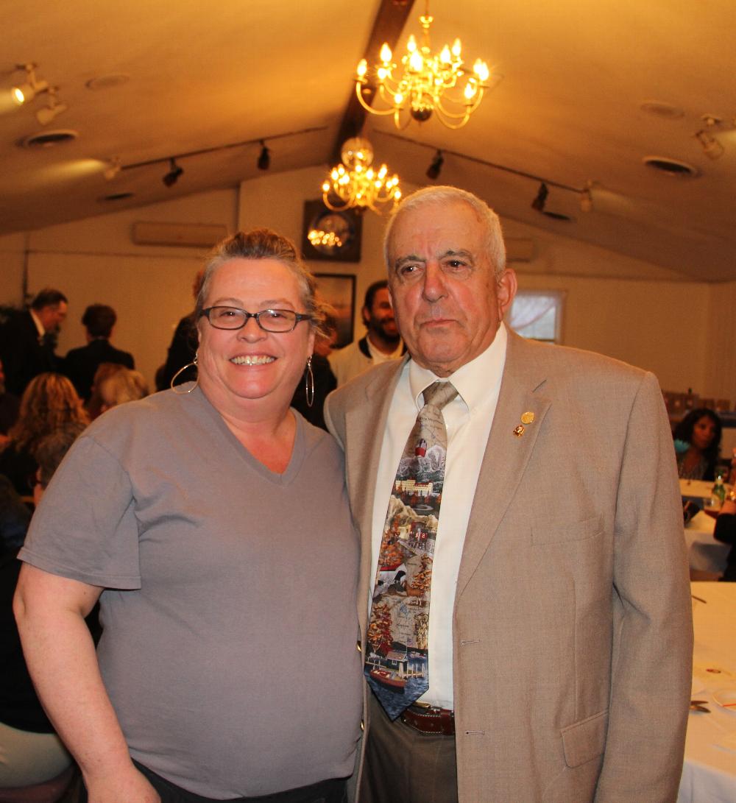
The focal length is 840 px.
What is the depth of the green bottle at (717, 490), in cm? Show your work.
Edges: (720, 474), (715, 510)
Physical size ≈ 19.5 cm
Apparent size = √((720 − 715)² + (510 − 474)²) = 36 px
Depth = focal length × physical size ÷ apparent size = 840 × 19.5 ÷ 36 = 455.0 cm
